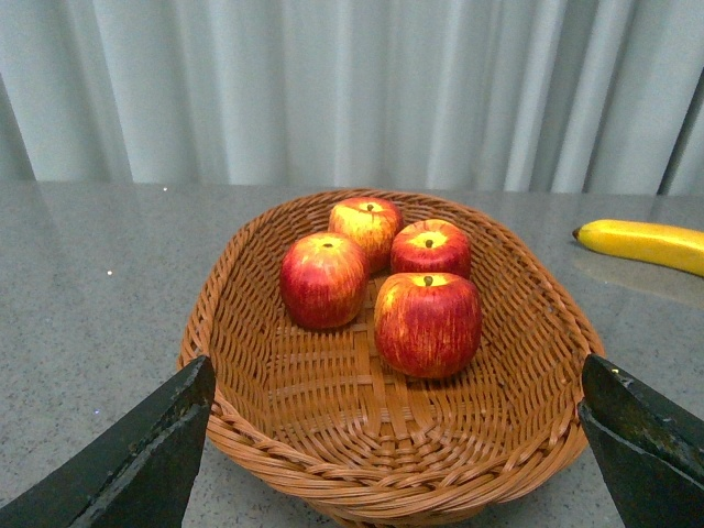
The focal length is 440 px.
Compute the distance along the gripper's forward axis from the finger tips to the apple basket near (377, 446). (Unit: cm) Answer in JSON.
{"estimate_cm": 8.8}
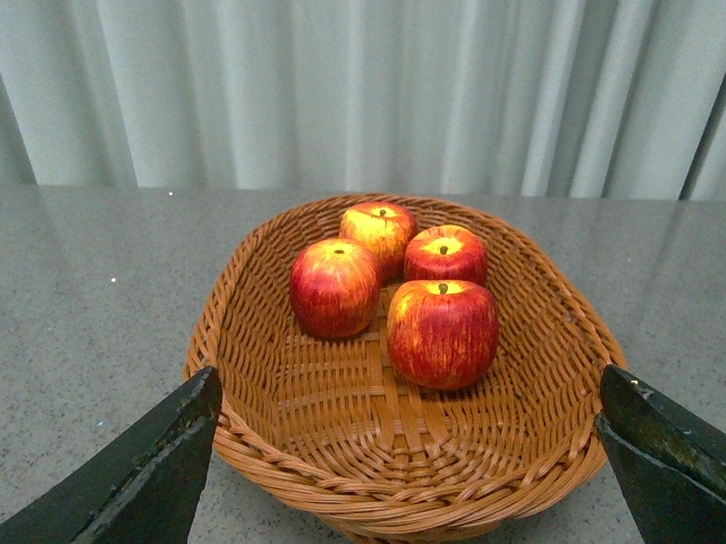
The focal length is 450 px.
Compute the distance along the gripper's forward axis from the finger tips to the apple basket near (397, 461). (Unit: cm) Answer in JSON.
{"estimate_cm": 8.7}
